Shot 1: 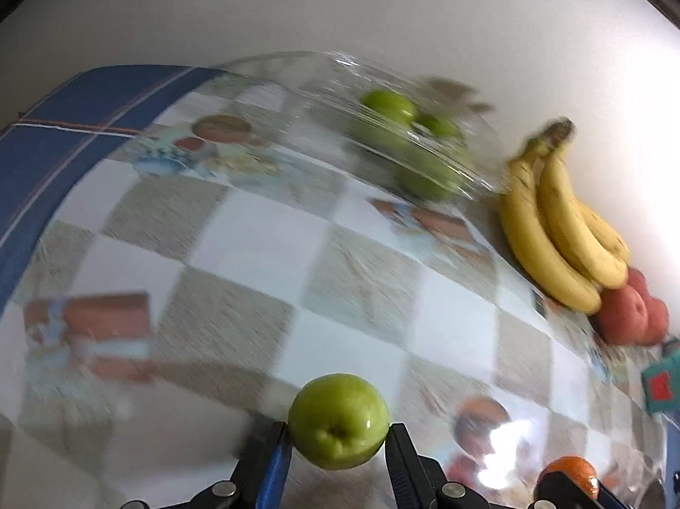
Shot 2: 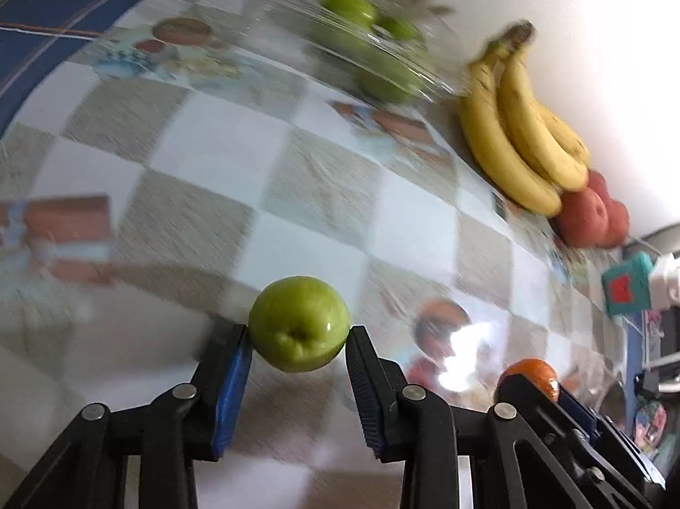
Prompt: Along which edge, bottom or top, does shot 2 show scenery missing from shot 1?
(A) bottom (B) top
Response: (A) bottom

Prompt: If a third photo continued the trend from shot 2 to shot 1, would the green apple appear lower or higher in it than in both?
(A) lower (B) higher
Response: (A) lower

